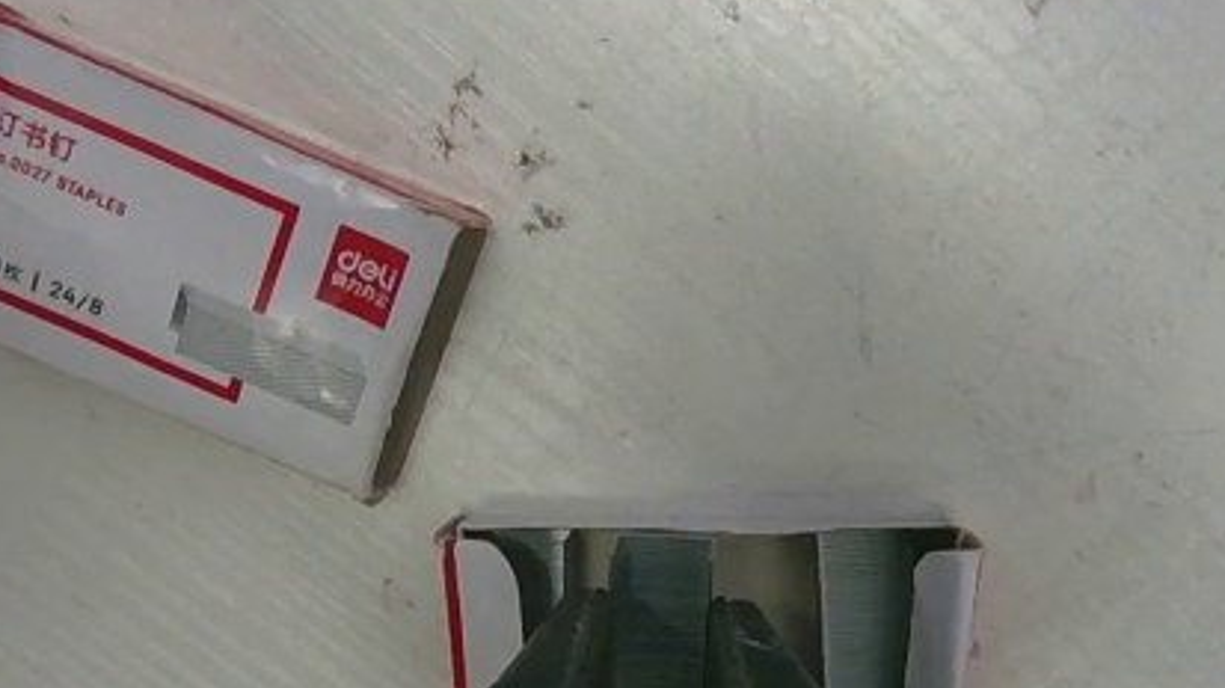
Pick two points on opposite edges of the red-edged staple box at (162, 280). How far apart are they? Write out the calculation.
Actual size: about 3.9 cm
Endpoints: (116, 391), (233, 112)
Size in pixels = sqrt((233 - 116)^2 + (391 - 112)^2) = 303 px
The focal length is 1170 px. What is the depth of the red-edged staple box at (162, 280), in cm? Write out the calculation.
Depth = focal length * actual size / size in pixels = 1170 * 3.9 / 303 = 15.1 cm
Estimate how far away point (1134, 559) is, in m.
0.155
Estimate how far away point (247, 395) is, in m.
0.148
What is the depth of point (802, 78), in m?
0.143
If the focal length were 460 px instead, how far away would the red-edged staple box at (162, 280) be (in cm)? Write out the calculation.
Depth = focal length * actual size / size in pixels = 460 * 3.9 / 303 = 5.9 cm
